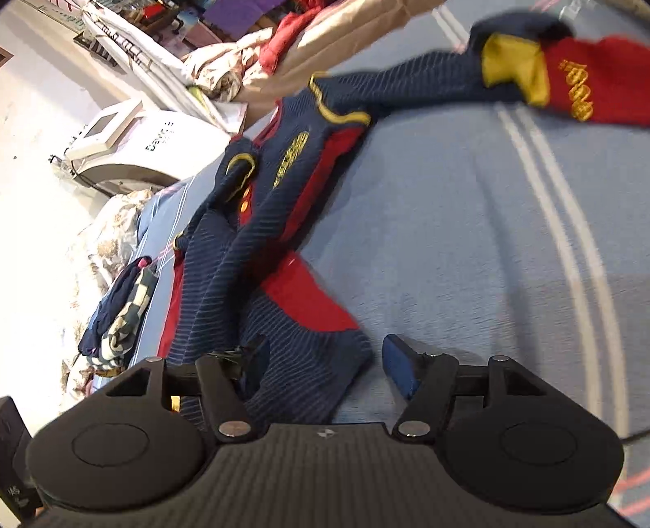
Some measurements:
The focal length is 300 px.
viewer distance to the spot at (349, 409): 6 in
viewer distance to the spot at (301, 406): 6 in
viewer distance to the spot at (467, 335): 5 in
